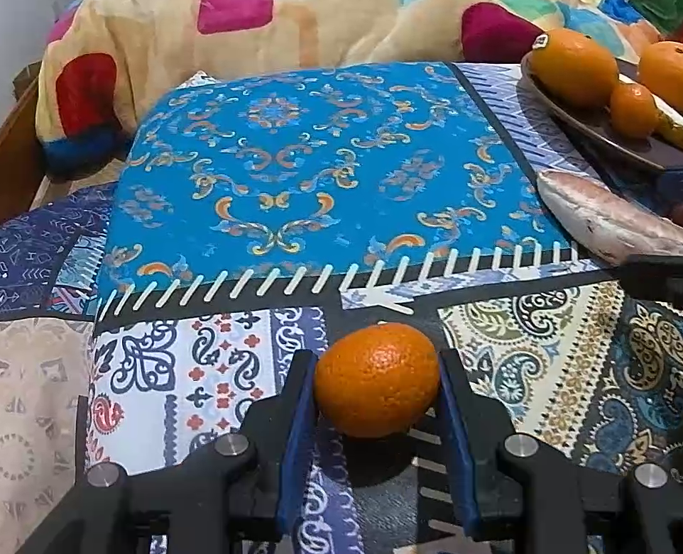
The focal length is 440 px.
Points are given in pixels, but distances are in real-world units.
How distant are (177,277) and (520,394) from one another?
0.13 m

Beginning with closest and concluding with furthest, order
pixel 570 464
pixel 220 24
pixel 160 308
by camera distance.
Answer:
pixel 570 464
pixel 160 308
pixel 220 24

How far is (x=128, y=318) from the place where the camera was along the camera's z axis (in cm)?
15.2

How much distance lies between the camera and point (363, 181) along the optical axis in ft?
0.66

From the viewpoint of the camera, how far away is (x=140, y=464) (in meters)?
0.12

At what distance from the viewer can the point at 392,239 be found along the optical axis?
17.6 cm

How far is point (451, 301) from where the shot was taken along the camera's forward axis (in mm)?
156

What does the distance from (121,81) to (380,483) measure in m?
0.54

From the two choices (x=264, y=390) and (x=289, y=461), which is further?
(x=264, y=390)

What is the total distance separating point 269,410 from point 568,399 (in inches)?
3.89

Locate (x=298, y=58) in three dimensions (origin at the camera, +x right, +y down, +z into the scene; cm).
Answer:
(-4.9, -23.0, 42.0)

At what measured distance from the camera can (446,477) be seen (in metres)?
0.11

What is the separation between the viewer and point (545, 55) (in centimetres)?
22.5

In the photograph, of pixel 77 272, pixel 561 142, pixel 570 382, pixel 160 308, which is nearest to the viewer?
pixel 570 382

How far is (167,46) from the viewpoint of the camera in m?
0.44

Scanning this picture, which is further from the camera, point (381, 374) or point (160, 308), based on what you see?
point (160, 308)

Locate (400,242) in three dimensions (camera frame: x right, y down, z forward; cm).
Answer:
(2.4, -1.4, 17.5)

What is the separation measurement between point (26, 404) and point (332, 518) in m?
0.23

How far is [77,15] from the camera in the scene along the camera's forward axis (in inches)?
17.14

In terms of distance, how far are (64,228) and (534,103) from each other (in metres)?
0.41

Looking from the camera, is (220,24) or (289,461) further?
(220,24)

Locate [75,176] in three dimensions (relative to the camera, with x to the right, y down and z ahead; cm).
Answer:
(-35.0, -12.4, 48.3)
